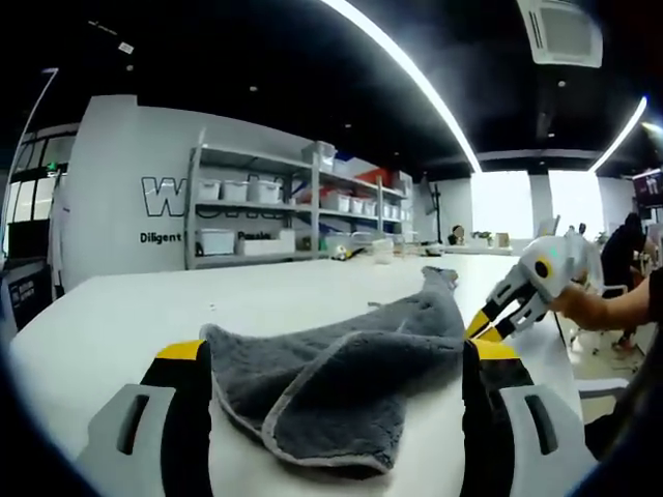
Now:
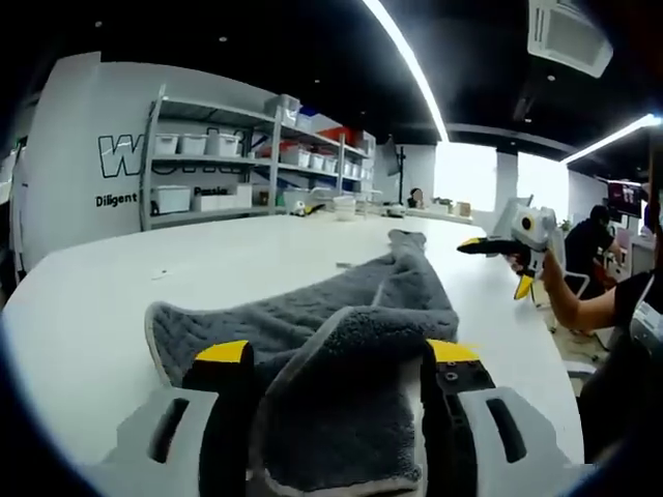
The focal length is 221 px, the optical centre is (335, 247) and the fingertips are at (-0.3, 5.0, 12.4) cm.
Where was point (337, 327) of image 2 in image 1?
[345, 344]
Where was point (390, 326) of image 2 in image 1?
[390, 345]
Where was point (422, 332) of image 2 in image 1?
[418, 353]
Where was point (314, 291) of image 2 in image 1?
[344, 325]
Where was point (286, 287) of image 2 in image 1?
[320, 323]
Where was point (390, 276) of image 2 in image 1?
[414, 312]
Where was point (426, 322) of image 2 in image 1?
[425, 345]
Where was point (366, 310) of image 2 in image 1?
[372, 332]
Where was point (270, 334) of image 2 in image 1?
[300, 356]
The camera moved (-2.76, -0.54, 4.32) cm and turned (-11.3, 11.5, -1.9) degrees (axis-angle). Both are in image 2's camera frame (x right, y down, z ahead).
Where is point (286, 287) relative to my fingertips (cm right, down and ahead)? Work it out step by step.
Same point in image 1: (320, 323)
Lens distortion: too large to triangulate
Depth ≈ 31.7 cm
Right of the camera ≈ -7.3 cm
Down from the camera ≈ 5.9 cm
From the fingertips = (right, down, depth) - fingertips = (-7.3, 5.9, 31.7) - (-0.3, 5.0, 12.4) = (-7.0, 0.9, 19.3) cm
Between the fingers? no
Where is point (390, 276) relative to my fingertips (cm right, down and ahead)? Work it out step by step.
Same point in image 1: (414, 312)
Lens distortion: too large to triangulate
Depth ≈ 31.1 cm
Right of the camera ≈ 7.8 cm
Down from the camera ≈ 4.3 cm
From the fingertips = (right, down, depth) - fingertips = (7.8, 4.3, 31.1) - (-0.3, 5.0, 12.4) = (8.1, -0.7, 18.7) cm
Between the fingers? no
